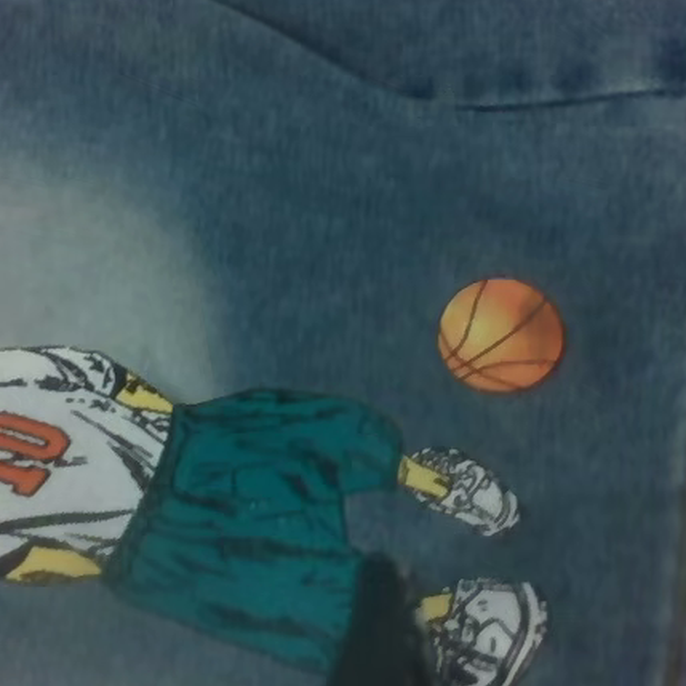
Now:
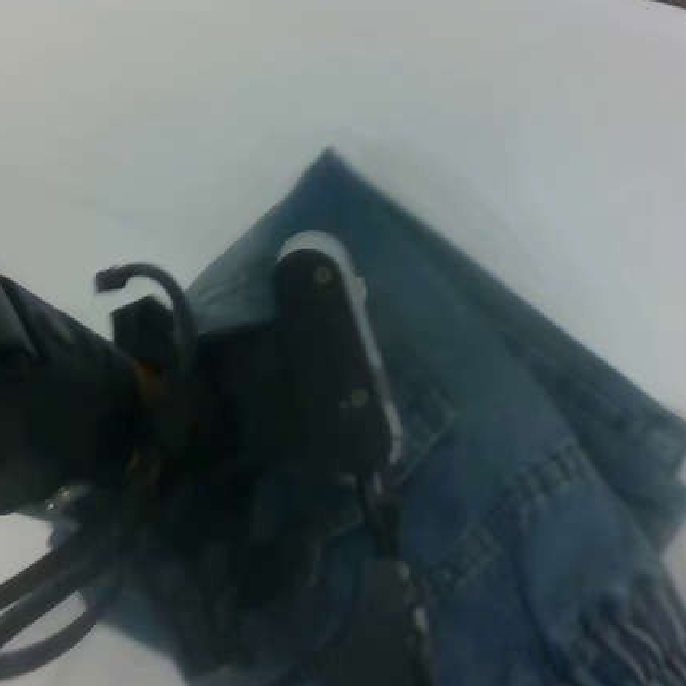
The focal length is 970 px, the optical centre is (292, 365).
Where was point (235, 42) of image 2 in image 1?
out of view
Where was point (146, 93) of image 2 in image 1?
out of view
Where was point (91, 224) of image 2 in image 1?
out of view
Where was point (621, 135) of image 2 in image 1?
out of view
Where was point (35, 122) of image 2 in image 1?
out of view
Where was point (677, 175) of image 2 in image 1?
out of view
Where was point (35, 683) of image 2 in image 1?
out of view
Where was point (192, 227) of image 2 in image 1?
out of view
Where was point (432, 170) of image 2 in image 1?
out of view
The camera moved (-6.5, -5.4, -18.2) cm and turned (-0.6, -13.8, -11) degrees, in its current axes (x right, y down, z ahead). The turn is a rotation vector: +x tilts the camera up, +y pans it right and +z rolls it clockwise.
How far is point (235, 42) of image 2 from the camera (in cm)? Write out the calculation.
In image 1: out of view, so can't triangulate
Depth by eye ≈ 55.7 cm
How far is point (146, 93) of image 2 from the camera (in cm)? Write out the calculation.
In image 1: out of view, so can't triangulate
Depth by eye ≈ 56.7 cm
